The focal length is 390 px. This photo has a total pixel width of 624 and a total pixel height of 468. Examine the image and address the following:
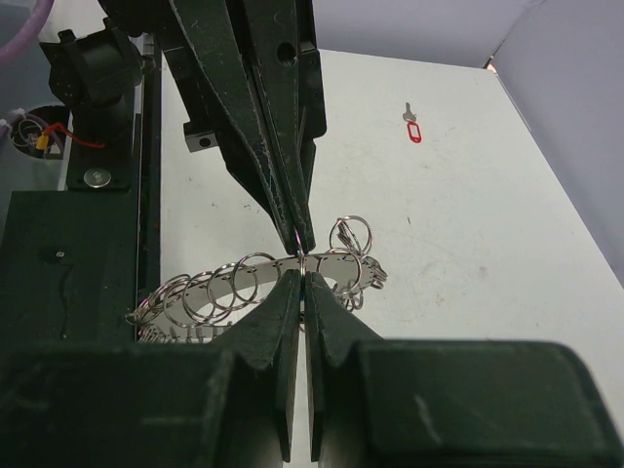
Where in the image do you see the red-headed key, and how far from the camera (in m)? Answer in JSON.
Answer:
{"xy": [412, 129], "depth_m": 0.680}

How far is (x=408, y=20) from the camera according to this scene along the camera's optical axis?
763 millimetres

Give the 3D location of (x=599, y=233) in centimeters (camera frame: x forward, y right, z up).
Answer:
(66.0, 50.3, -0.1)

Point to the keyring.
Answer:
[269, 269]

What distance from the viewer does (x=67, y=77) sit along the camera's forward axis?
0.393m

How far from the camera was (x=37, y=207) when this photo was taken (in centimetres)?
43.1

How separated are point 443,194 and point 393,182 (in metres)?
0.086

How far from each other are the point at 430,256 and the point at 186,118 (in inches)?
15.97

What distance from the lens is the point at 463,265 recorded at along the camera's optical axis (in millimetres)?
553

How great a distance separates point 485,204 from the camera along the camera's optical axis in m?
0.631

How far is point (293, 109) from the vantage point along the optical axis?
15.7 centimetres

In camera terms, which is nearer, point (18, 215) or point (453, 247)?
point (18, 215)

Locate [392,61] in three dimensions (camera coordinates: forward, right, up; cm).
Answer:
(77.2, 16.7, 34.5)

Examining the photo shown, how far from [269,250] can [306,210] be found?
0.328 metres

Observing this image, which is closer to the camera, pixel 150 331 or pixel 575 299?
pixel 150 331

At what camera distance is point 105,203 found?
456 mm

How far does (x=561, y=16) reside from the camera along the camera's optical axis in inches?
28.00

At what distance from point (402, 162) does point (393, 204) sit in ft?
0.304

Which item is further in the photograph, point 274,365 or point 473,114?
point 473,114
